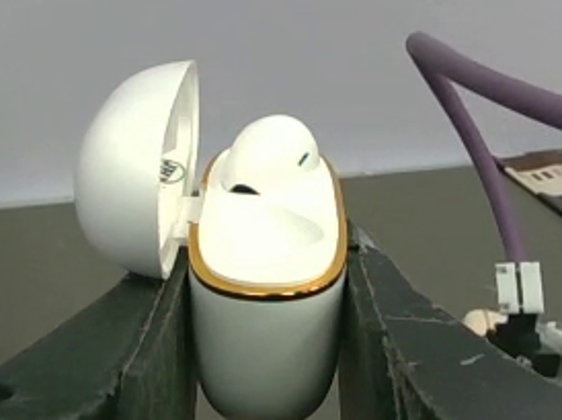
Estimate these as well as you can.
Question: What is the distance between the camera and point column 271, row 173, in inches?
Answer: It's 5.1 inches away.

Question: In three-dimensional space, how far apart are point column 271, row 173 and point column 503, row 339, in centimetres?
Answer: Roughly 20.3 centimetres.

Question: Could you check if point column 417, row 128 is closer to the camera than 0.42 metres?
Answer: Nope.

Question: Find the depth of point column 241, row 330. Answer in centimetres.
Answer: Around 11.1 centimetres.

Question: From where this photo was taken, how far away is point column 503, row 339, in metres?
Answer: Depth: 0.305 metres.

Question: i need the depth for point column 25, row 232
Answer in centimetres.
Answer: It's about 62.5 centimetres away.

